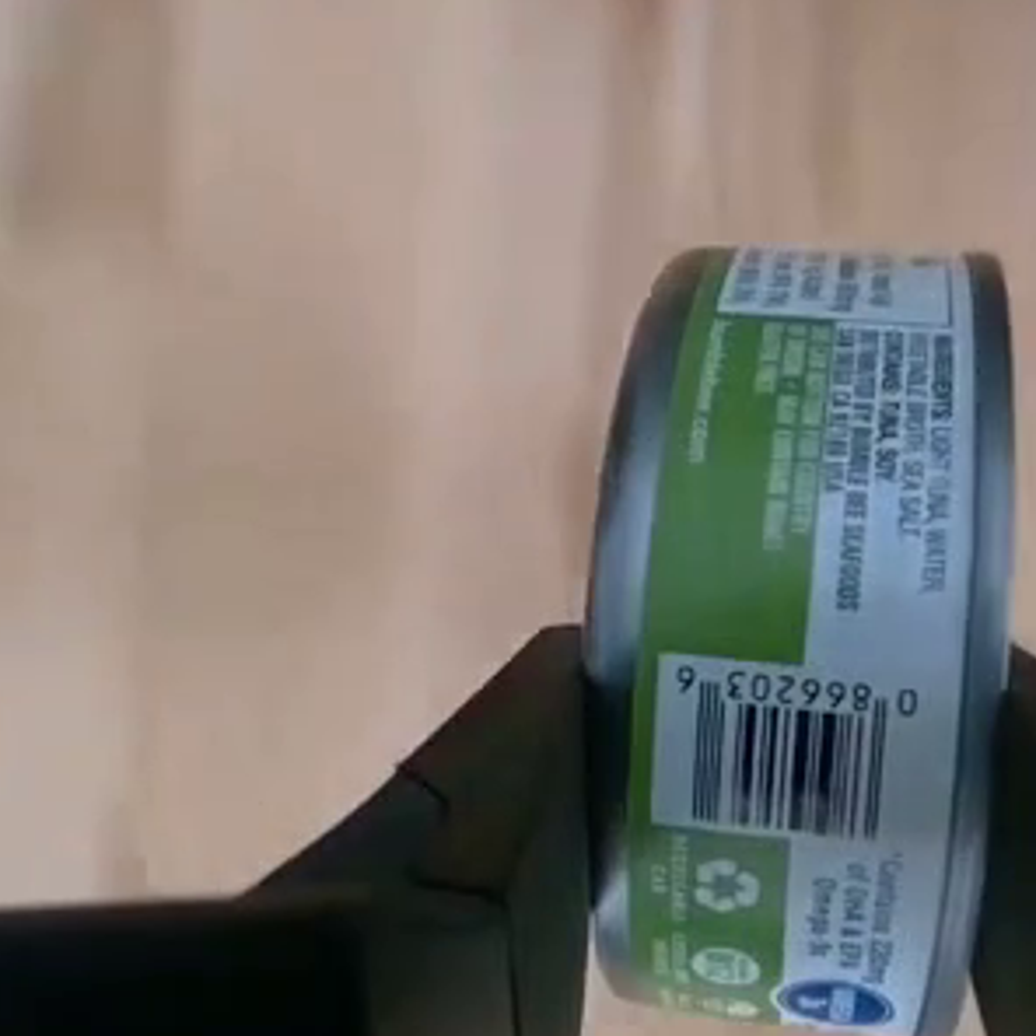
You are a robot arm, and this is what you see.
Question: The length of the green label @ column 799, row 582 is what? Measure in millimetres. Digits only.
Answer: 67

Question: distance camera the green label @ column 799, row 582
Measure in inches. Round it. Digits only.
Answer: 3

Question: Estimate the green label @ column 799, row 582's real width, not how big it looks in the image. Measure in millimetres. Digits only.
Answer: 25

